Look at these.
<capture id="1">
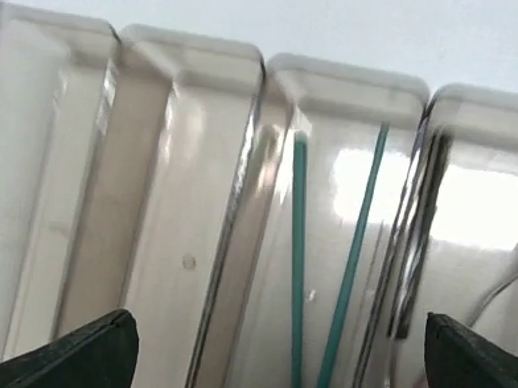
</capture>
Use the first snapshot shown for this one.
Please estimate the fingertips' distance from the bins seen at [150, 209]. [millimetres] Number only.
202

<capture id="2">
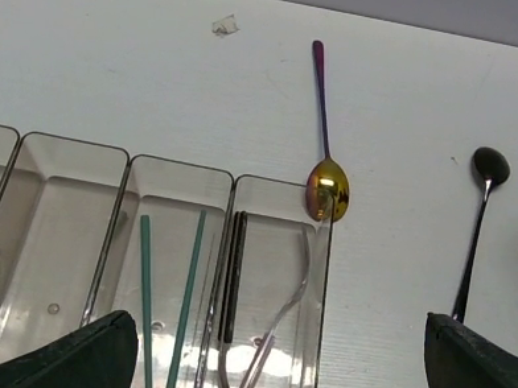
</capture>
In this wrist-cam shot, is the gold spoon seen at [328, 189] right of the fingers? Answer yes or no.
Yes.

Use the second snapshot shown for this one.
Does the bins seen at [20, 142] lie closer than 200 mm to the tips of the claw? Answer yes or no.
No.

